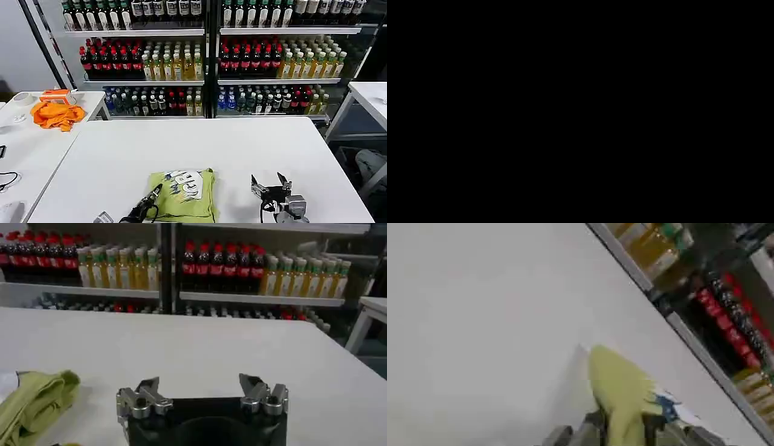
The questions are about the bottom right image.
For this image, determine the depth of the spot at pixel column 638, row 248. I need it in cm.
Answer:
Roughly 104.7 centimetres
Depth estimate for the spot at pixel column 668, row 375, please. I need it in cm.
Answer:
Roughly 41.1 centimetres
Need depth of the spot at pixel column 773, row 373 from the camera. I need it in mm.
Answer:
Roughly 1166 millimetres
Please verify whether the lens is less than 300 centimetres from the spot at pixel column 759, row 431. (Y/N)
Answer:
Y
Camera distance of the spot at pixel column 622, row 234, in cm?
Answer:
Roughly 102.8 centimetres
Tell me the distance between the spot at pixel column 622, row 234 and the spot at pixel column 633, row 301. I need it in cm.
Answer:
Roughly 61.0 centimetres
